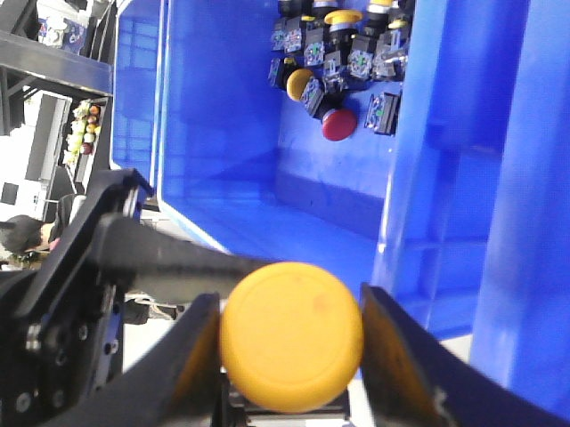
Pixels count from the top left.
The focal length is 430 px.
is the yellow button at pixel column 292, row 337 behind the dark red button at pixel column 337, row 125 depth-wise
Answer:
no
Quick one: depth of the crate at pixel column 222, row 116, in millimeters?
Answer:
about 530 millimeters
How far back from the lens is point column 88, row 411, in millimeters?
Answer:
about 67 millimeters
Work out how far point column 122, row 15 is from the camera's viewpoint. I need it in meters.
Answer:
about 0.745 meters
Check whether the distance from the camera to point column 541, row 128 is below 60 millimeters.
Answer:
no
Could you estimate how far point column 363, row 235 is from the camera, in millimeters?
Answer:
about 421 millimeters
